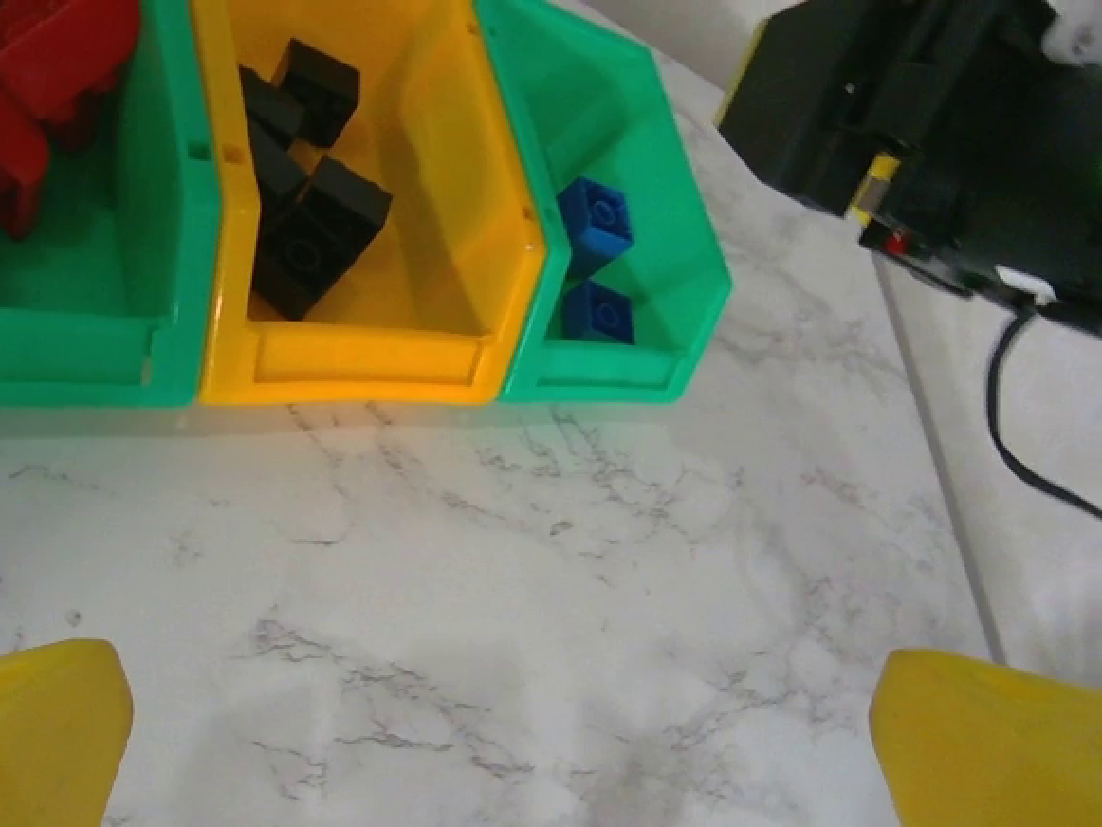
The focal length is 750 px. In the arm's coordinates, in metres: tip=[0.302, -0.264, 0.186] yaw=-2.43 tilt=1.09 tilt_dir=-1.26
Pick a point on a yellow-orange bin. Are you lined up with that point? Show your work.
Yellow-orange bin: at (471, 274)
Spot straight below the gripper: (159, 744)
Gap right in the image: about 0.071 m
Gap up in the image: about 0.175 m
Image right, in the arm's axes = (cos(yaw), sin(yaw)) = (cos(-2.43), sin(-2.43)) = (-0.757, -0.653)
Image up, in the arm's axes = (-sin(yaw), cos(yaw)) = (0.653, -0.757)
Move = gap right * image right + gap up * image up = 0.071 * (-0.757, -0.653) + 0.175 * (0.653, -0.757) = (0.061, -0.179) m
Goal = tip + move = (0.302, -0.264) + (0.061, -0.179) = (0.363, -0.443) m
Distance to move = sqrt(0.061^2 + (-0.179)^2) = 0.189 m
Lined up (within 0.02 m)? 0.189 >= 0.02, so no
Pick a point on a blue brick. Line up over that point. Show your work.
Blue brick: at (594, 209)
Spot straight below the gripper: (159, 744)
Gap right in the image: about 0.145 m
Gap up in the image: about 0.254 m
Image right, in the arm's axes = (cos(yaw), sin(yaw)) = (cos(-2.43), sin(-2.43)) = (-0.757, -0.653)
Image up, in the arm's axes = (-sin(yaw), cos(yaw)) = (0.653, -0.757)
Move = gap right * image right + gap up * image up = 0.145 * (-0.757, -0.653) + 0.254 * (0.653, -0.757) = (0.056, -0.287) m
Goal = tip + move = (0.302, -0.264) + (0.056, -0.287) = (0.358, -0.551) m
Distance to move = sqrt(0.056^2 + (-0.287)^2) = 0.292 m
Lined up already (within 0.02 m)? 0.292 >= 0.02, so no
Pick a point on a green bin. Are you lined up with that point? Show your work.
Green bin: at (590, 112)
Spot straight below the gripper: (159, 744)
Gap right in the image: about 0.144 m
Gap up in the image: about 0.321 m
Image right, in the arm's axes = (cos(yaw), sin(yaw)) = (cos(-2.43), sin(-2.43)) = (-0.757, -0.653)
Image up, in the arm's axes = (-sin(yaw), cos(yaw)) = (0.653, -0.757)
Move = gap right * image right + gap up * image up = 0.144 * (-0.757, -0.653) + 0.321 * (0.653, -0.757) = (0.101, -0.337) m
Goal = tip + move = (0.302, -0.264) + (0.101, -0.337) = (0.403, -0.601) m
Distance to move = sqrt(0.101^2 + (-0.337)^2) = 0.352 m
Lined up (within 0.02 m)? 0.352 >= 0.02, so no
